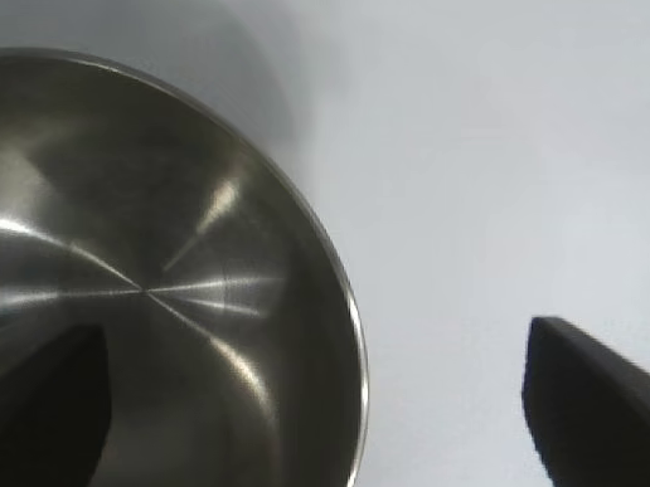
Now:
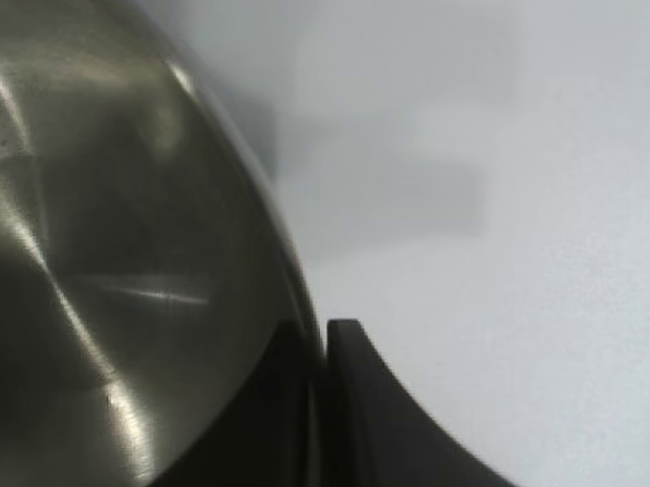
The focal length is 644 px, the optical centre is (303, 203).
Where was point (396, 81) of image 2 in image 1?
[380, 167]
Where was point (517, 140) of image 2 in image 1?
[457, 212]
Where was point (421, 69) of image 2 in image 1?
[397, 161]
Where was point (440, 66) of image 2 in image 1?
[410, 159]
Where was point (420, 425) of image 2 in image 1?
on the gripper
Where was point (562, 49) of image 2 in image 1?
[490, 155]
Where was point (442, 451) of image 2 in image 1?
on the gripper
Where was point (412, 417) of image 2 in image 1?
on the gripper
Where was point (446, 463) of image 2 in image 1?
on the gripper
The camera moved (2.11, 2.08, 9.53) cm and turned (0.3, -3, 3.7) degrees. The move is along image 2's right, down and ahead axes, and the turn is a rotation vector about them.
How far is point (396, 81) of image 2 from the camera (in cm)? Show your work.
In image 1: (380, 167)
Lens distortion: small
Without the rotation = (380, 167) rotated by (-0.3, 3, -3.7) degrees = (412, 164)
Parallax in y = 164 − 81 = 83 px
Pixels from centre = 164 − 203 = -39 px
Depth = (focal length × move down − pixels from centre × move ahead) / parallax = (644 × 2.08 − (-39) × 9.53) / 83 = (1339.52 − (-371.67)) / 83 = 1711.19 / 83 = 20.6 cm
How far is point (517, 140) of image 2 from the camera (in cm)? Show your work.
In image 1: (457, 212)
Lens distortion: small
Without the rotation = (457, 212) rotated by (-0.3, 3, -3.7) degrees = (493, 204)
Parallax in y = 204 − 140 = 64 px
Pixels from centre = 204 − 203 = 1 px
Depth = (focal length × move down − pixels from centre × move ahead) / parallax = (644 × 2.08 − 1 × 9.53) / 64 = (1339.52 − 9.53) / 64 = 1329.99 / 64 = 20.8 cm
